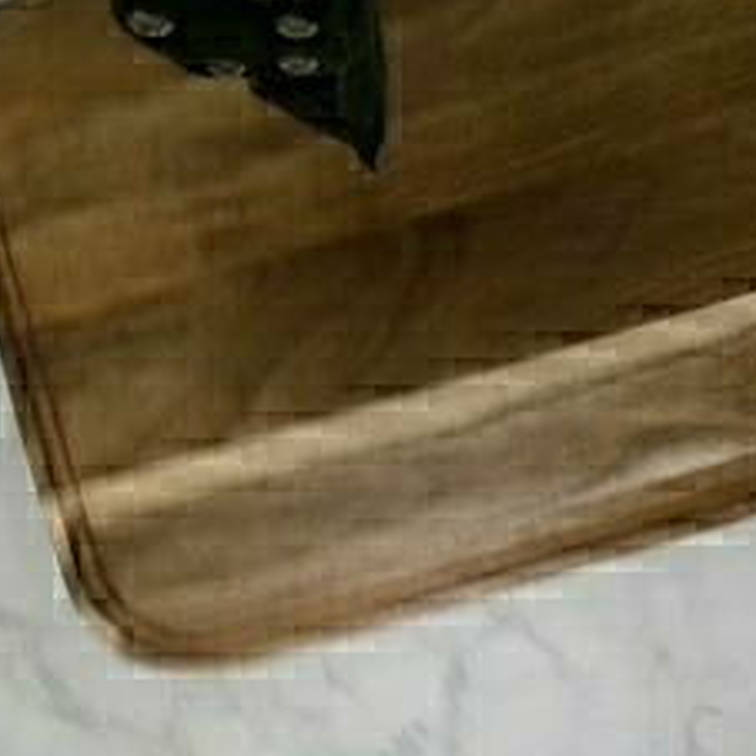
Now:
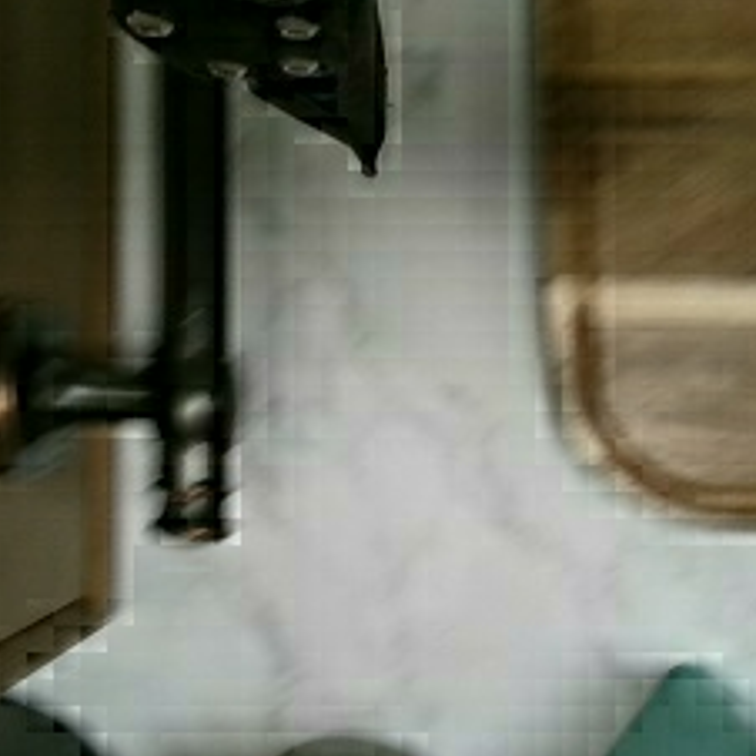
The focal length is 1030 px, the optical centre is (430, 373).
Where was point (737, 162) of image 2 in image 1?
[173, 358]
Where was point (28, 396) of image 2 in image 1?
out of view
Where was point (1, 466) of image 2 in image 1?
out of view
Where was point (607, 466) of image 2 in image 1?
[128, 645]
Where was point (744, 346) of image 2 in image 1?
[217, 505]
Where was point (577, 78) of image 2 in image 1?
[25, 326]
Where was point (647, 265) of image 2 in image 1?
[120, 462]
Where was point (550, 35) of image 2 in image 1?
out of view
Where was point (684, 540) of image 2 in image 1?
[225, 679]
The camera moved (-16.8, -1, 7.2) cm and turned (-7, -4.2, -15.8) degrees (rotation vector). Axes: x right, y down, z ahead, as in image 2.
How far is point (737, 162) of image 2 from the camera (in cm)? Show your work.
In image 1: (173, 358)
Lens distortion: small
Corrected for the turn = (173, 358) rotated by (7, 4.2, 15.8) degrees = (279, 175)
Parallax in x = 279 - 737 = -458 px
Pixels from centre = 279 - 430 = -151 px
Depth = (focal length * move right - pixels from centre * move ahead) / parallax = (1030 * (-16.8) - (-151) * 7.2) / (-458) = (-17304 - (-1087.2)) / (-458) = -16216.8 / (-458) = 35.4 cm
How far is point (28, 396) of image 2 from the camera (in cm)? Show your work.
In image 1: out of view, so can't triangulate
Estimated depth ≈ 28.0 cm
